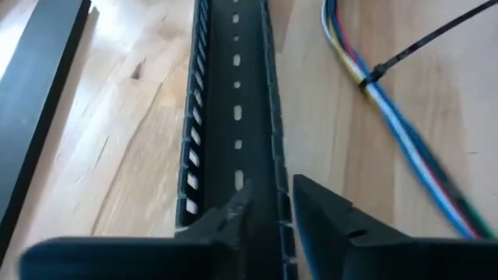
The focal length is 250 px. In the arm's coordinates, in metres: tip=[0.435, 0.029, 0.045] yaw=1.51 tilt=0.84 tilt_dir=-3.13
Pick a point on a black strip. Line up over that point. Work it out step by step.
Black strip: pixel (33, 81)
Spot straight below the gripper: (273, 206)
Gap right in the picture ≈ -0.191 m
Gap up in the picture ≈ 0.105 m
Picture right, in the arm's axes = (cos(yaw), sin(yaw)) = (cos(1.51), sin(1.51)) = (0.061, 0.998)
Picture up, in the arm's axes = (-sin(yaw), cos(yaw)) = (-0.998, 0.061)
Move = gap right × picture right + gap up × picture up = -0.191 × (0.061, 0.998) + 0.105 × (-0.998, 0.061) = (-0.116, -0.184) m
Target = tip + move = (0.435, 0.029) + (-0.116, -0.184) = (0.319, -0.155) m
Length of the move = √((-0.116)² + (-0.184)²) = 0.218 m
Already lined up (within 0.02 m)? 0.218 ≥ 0.02, so no
